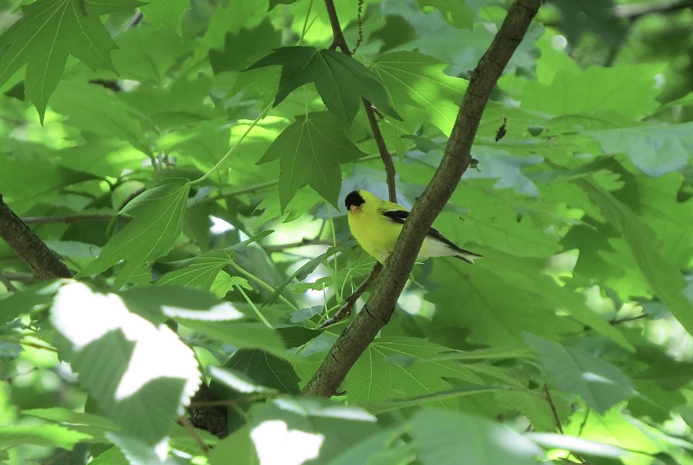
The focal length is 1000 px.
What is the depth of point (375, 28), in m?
1.393
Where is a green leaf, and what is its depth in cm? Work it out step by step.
Pixel: (124, 361)
Edge pixels: (59, 292), (175, 416)
Size in pixels = sqrt((175 - 59)**2 + (416 - 292)**2) = 170 px
Actual size ~ 9.9 cm
Distance = focal length * actual size / size in pixels = 1000 * 9.9 / 170 = 58.2 cm
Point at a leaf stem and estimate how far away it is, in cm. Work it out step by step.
Pixel: (233, 147)
Edge pixels: (193, 184), (272, 103)
Size in pixels = sqrt((272 - 193)**2 + (184 - 103)**2) = 113 px
Actual size ~ 9.4 cm
Distance = focal length * actual size / size in pixels = 1000 * 9.4 / 113 = 83.2 cm
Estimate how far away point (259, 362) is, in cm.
81.7
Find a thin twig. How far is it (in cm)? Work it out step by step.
Pixel: (77, 218)
Edge pixels: (21, 220), (131, 217)
Size in pixels = sqrt((131 - 21)**2 + (220 - 217)**2) = 110 px
Actual size ~ 12.3 cm
Distance = focal length * actual size / size in pixels = 1000 * 12.3 / 110 = 111.8 cm
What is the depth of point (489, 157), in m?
1.023
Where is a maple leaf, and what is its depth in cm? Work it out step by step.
Pixel: (328, 79)
Edge pixels: (264, 57), (399, 118)
Size in pixels = sqrt((399 - 264)**2 + (118 - 57)**2) = 148 px
Actual size ~ 11.5 cm
Distance = focal length * actual size / size in pixels = 1000 * 11.5 / 148 = 77.7 cm
